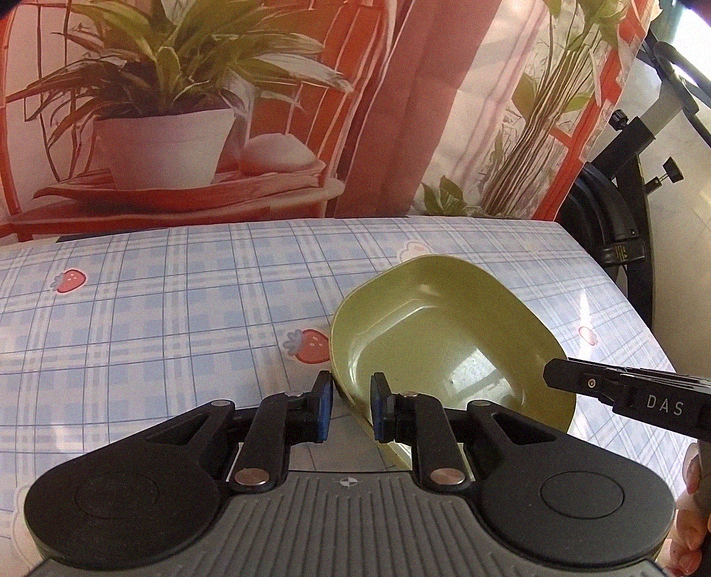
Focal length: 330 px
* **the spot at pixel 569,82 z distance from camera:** 34.8 cm
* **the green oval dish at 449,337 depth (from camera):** 20.8 cm
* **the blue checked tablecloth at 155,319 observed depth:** 18.2 cm
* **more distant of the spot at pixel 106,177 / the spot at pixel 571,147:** the spot at pixel 571,147
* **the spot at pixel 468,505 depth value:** 5.0 cm
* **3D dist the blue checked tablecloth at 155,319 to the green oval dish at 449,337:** 18.7 cm
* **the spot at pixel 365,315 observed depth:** 19.1 cm
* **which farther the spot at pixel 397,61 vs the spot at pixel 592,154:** the spot at pixel 592,154
